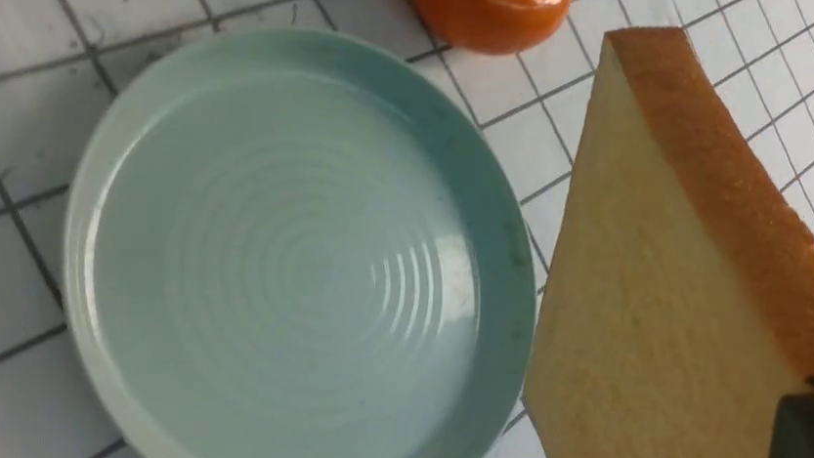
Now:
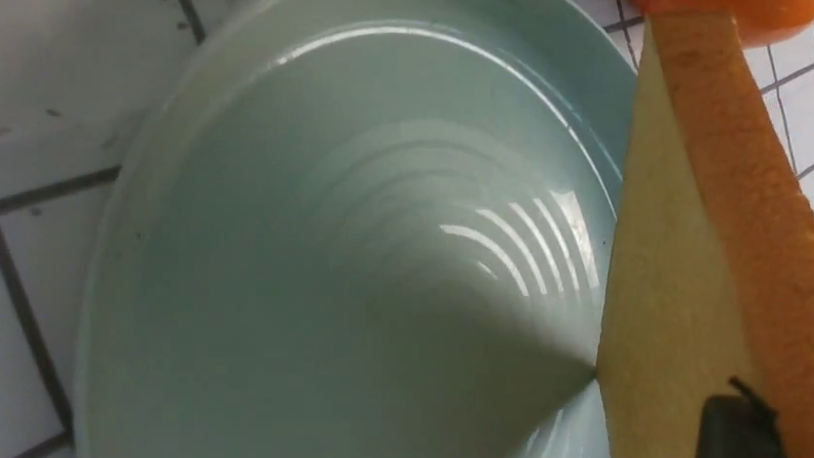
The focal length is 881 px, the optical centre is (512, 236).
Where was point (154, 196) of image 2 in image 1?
[103, 192]
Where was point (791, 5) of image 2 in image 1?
[523, 17]
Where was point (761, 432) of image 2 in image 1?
on the gripper
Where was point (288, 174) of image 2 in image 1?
[185, 173]
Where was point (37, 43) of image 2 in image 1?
[28, 120]
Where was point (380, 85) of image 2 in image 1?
[241, 115]
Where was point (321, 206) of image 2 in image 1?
[210, 190]
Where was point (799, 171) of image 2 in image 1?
hidden
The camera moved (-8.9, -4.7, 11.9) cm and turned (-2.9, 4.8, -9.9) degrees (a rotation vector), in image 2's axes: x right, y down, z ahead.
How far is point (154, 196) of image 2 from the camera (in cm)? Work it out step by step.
In image 1: (103, 192)
Lens distortion: small
Corrected for the turn = (103, 192) rotated by (2.9, -4.8, 9.9) degrees = (26, 65)
Disparity in y = 65 − 196 = -131 px
Pixels from centre = 65 − 236 = -171 px
Depth = (focal length × move down − pixels from centre × move ahead) / disparity = (881 × (-4.7) − (-171) × 11.9) / (-131) = (-4140.7 − (-2034.9)) / (-131) = -2105.8 / (-131) = 16.1 cm
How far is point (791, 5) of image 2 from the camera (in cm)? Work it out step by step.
In image 1: (523, 17)
Lens distortion: small
Corrected for the turn = (523, 17) rotated by (2.9, -4.8, 9.9) degrees = (491, -32)
Disparity in x = 491 − 791 = -300 px
Pixels from centre = 491 − 512 = -21 px
Depth = (focal length × move right − pixels from centre × move ahead) / disparity = (881 × (-8.9) − (-21) × 11.9) / (-300) = (-7840.9 − (-249.9)) / (-300) = -7591 / (-300) = 25.3 cm
